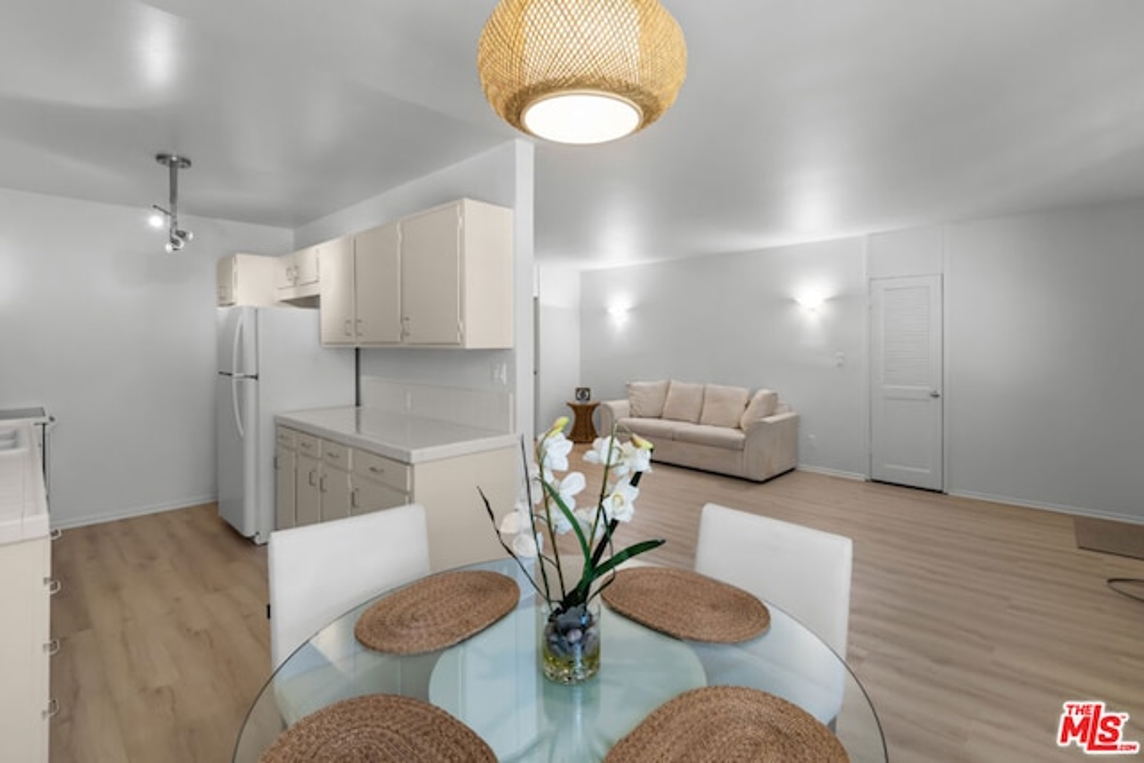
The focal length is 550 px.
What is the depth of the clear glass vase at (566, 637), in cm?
107.2
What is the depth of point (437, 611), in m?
1.31
